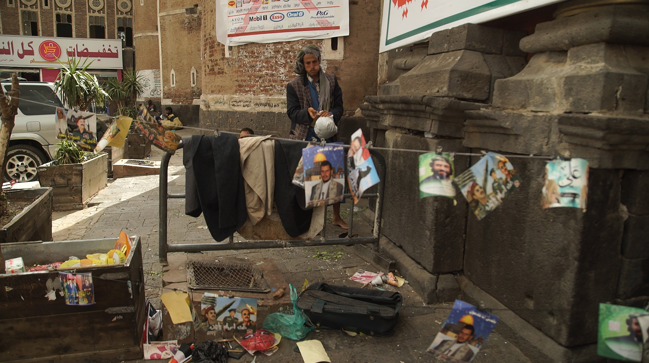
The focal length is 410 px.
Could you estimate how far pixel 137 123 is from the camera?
251cm

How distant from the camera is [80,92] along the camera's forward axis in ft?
26.8

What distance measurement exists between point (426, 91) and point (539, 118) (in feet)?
3.65

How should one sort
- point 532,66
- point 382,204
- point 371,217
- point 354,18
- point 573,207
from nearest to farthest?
point 573,207 → point 532,66 → point 382,204 → point 371,217 → point 354,18

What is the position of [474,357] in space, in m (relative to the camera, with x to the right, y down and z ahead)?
(0.97, 1.14, 2.62)

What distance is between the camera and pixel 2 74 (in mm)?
20156

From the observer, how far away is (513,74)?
3.26m

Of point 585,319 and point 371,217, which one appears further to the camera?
point 371,217

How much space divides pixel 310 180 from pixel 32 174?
7.46m

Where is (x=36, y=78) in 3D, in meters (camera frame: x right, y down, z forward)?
(-20.26, -7.27, 28.55)

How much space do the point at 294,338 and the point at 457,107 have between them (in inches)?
81.8

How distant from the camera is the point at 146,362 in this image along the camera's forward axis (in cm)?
266

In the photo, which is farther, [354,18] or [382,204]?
[354,18]

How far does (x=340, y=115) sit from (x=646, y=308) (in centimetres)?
336

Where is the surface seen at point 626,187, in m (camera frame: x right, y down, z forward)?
(1.81, 0.04, 2.44)

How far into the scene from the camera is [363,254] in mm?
4371

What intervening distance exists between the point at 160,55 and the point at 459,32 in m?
23.3

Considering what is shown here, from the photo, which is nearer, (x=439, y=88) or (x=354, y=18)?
(x=439, y=88)

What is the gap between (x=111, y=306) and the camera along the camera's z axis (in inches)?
102

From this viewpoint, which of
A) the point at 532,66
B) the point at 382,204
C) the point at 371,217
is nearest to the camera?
the point at 532,66

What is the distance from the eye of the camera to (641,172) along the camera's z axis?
2.37 metres

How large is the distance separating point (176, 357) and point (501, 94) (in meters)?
2.89

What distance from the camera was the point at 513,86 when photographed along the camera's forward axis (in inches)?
113
